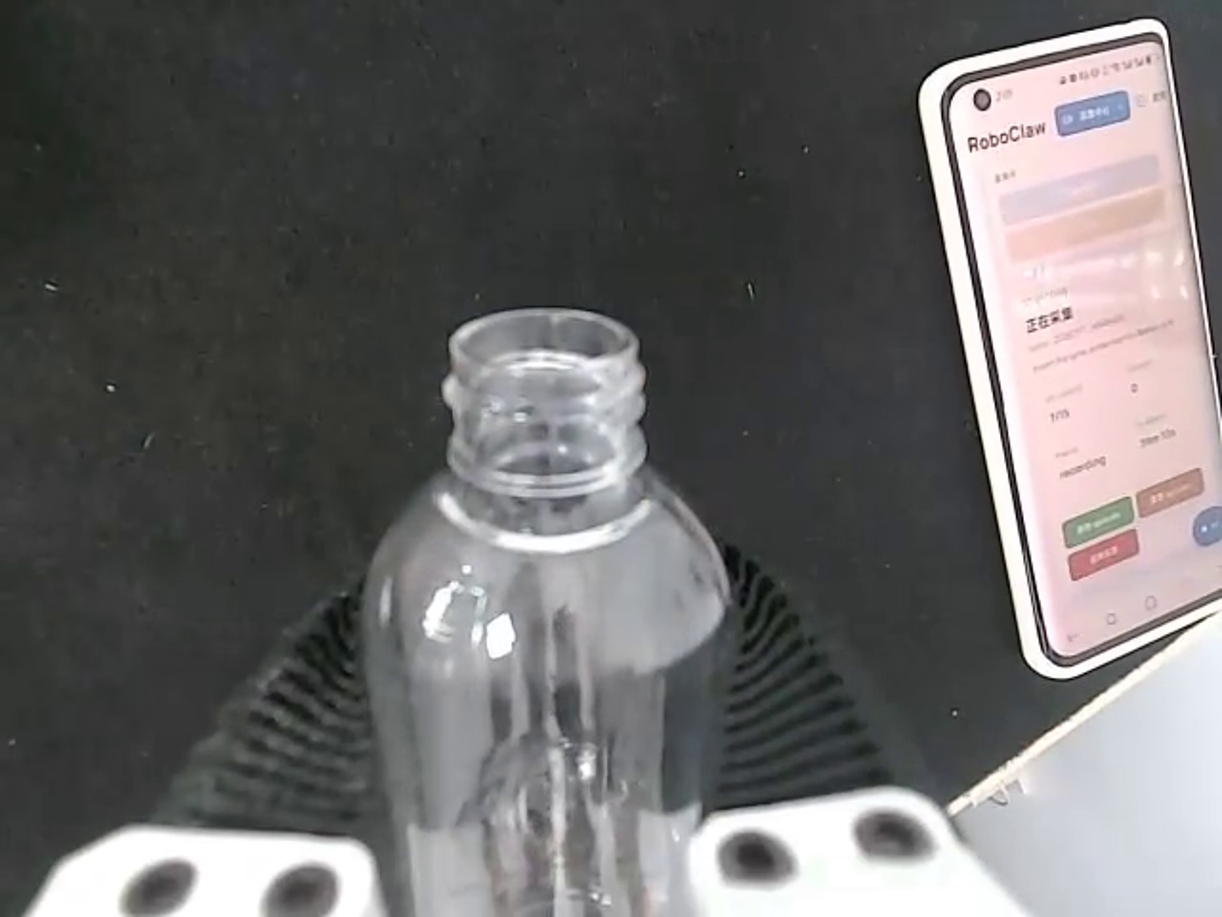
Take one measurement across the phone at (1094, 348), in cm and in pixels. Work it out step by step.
Actual size ≈ 16.4 cm
Opposite edges: (1038, 42), (1149, 641)
Apparent size = √((1149 − 1038)² + (641 − 42)²) = 609 px
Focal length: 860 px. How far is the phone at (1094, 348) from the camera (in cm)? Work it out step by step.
Depth = focal length × actual size ÷ apparent size = 860 × 16.4 ÷ 609 = 23.2 cm
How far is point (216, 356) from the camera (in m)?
0.176
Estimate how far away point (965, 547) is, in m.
0.230
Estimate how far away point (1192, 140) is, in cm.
23.1
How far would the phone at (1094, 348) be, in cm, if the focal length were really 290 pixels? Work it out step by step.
Depth = focal length × actual size ÷ apparent size = 290 × 16.4 ÷ 609 = 7.8 cm
